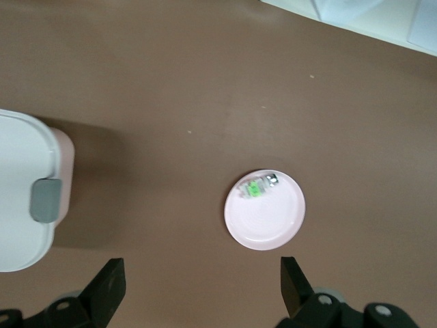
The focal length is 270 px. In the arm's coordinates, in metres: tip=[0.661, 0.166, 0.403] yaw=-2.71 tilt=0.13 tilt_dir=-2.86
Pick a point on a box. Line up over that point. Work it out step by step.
Box: pixel (21, 191)
Spot straight below the gripper: (188, 168)
Error right in the picture ≈ -0.241 m
Error up in the picture ≈ -0.002 m
Picture right, in the arm's axes = (cos(yaw), sin(yaw)) = (cos(-2.71), sin(-2.71)) = (-0.908, -0.418)
Picture up, in the arm's axes = (-sin(yaw), cos(yaw)) = (0.418, -0.908)
Move = error right × picture right + error up × picture up = -0.241 × (-0.908, -0.418) + (-0.002) × (0.418, -0.908) = (0.218, 0.103) m
New position = tip + move = (0.661, 0.166) + (0.218, 0.103) = (0.879, 0.269) m
Distance to move = √(0.218² + 0.103²) = 0.241 m
Lined up before moving (within 0.02 m)? 0.241 ≥ 0.02, so no
